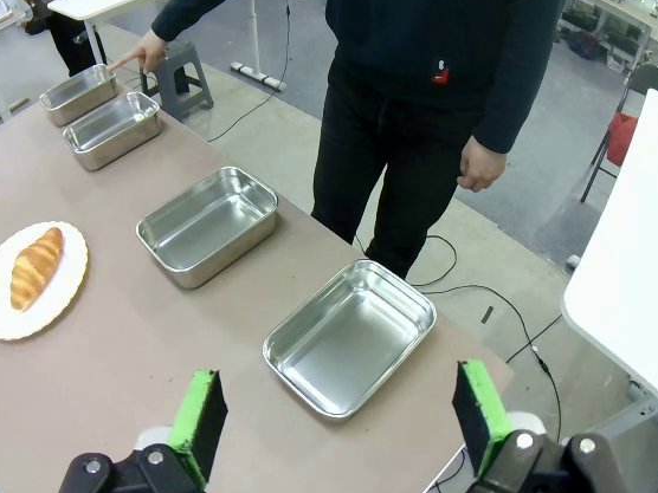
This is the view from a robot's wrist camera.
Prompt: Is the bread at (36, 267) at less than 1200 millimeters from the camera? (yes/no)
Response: Yes

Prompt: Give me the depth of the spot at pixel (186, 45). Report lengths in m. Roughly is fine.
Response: Somewhere near 2.05 meters.

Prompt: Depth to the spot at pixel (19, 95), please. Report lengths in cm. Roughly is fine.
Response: Roughly 242 centimeters.

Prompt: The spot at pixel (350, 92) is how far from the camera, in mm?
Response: It's 822 millimeters away.

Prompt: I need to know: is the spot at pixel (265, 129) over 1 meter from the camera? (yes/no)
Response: Yes

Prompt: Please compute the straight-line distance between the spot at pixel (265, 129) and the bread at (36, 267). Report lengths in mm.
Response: Roughly 1889 millimeters in a straight line.

